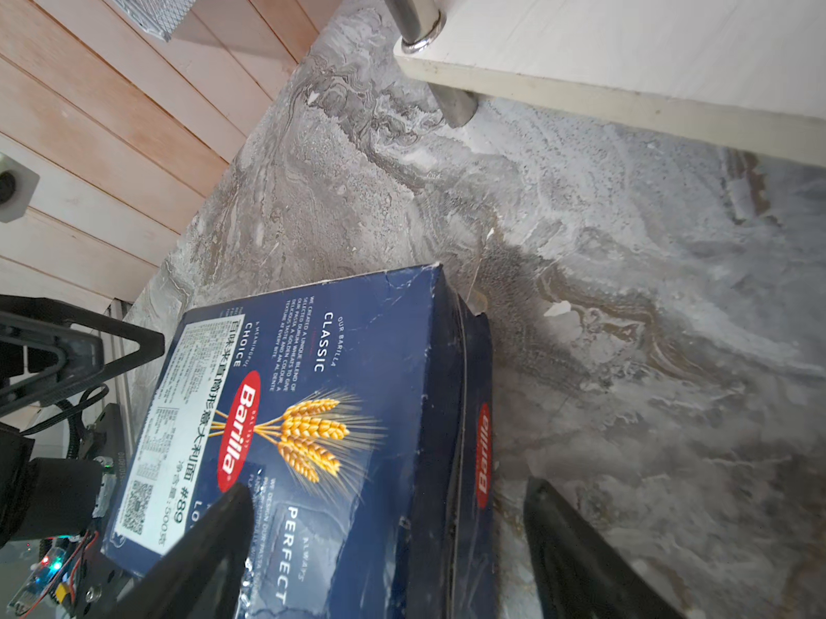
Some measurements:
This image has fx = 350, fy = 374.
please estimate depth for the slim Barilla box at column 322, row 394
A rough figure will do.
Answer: 149mm
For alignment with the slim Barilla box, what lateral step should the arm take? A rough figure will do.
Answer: 29mm left
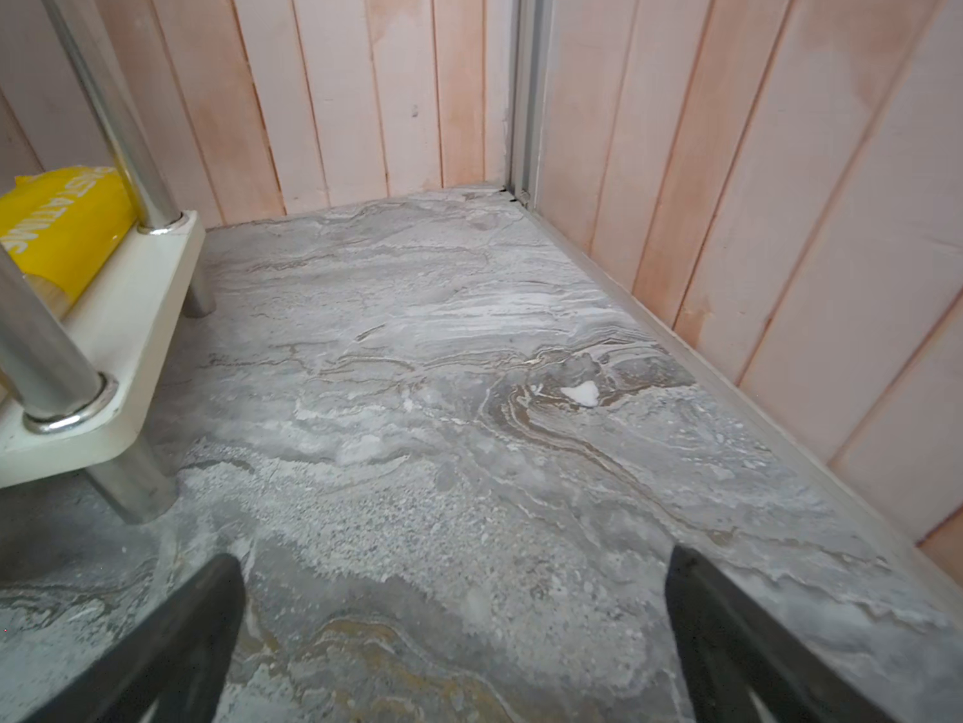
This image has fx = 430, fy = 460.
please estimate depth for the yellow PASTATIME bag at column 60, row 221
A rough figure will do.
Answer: 244mm
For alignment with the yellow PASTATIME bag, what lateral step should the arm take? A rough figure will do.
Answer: 224mm left
